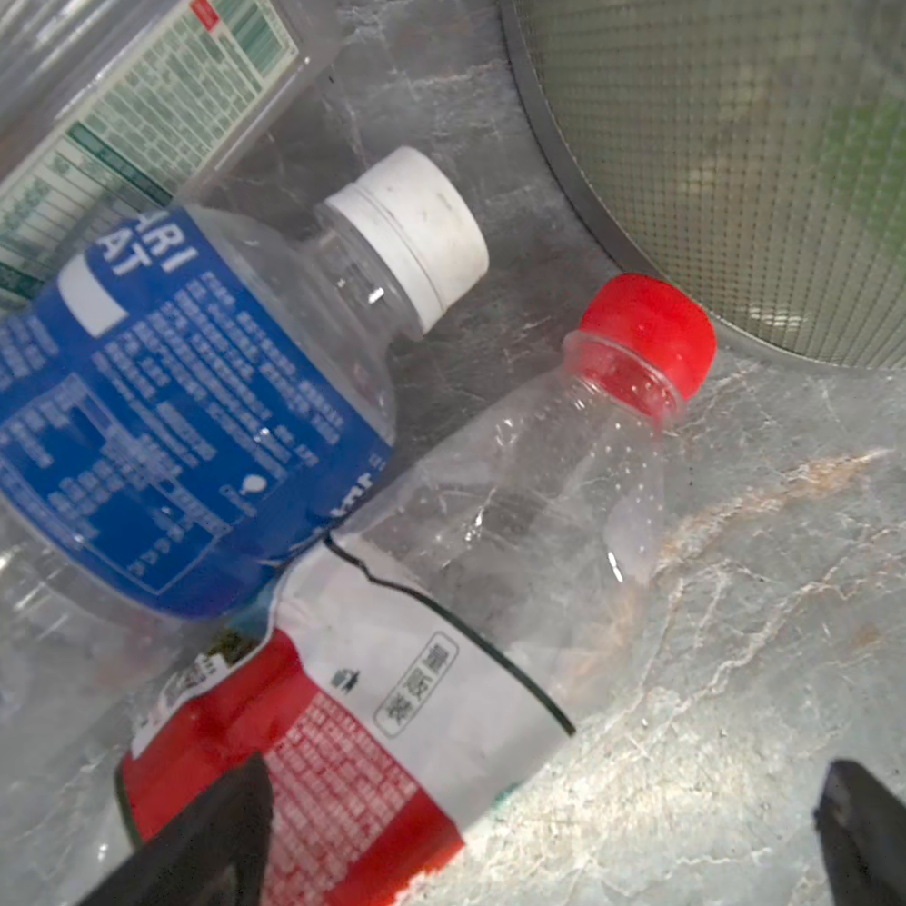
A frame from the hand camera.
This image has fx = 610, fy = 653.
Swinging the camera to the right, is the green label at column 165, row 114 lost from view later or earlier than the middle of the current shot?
earlier
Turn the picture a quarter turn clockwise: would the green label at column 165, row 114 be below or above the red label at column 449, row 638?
above
